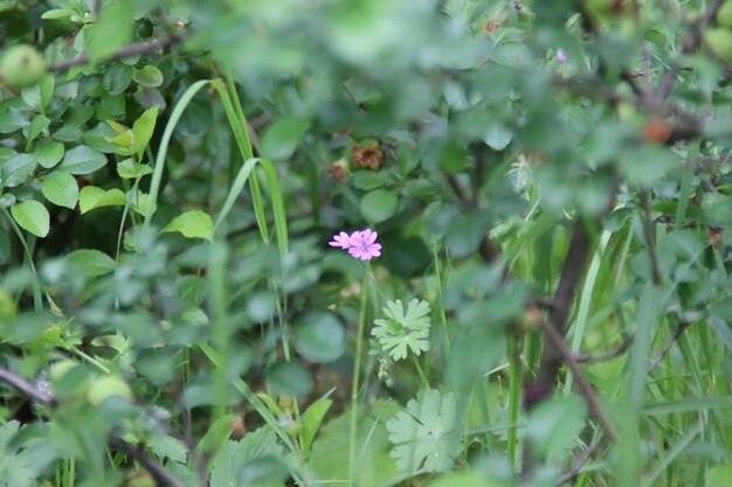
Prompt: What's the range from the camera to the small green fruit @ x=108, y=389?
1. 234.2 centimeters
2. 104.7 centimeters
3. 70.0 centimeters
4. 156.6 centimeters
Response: 3.

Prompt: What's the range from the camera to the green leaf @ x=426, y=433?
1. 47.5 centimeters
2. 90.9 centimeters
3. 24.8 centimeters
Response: 2.

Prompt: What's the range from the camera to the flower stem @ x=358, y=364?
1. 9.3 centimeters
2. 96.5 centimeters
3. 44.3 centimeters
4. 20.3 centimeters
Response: 2.

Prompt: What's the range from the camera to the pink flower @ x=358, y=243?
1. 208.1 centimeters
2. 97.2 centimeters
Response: 2.

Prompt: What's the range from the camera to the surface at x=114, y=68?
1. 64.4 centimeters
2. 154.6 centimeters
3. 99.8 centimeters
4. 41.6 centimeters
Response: 3.

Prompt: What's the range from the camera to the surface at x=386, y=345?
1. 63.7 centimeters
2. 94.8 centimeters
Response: 2.

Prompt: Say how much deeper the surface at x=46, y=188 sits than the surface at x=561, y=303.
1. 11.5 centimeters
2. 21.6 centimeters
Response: 2.

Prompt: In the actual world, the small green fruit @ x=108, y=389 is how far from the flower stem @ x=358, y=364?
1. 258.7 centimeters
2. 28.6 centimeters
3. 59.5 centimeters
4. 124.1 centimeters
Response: 2.

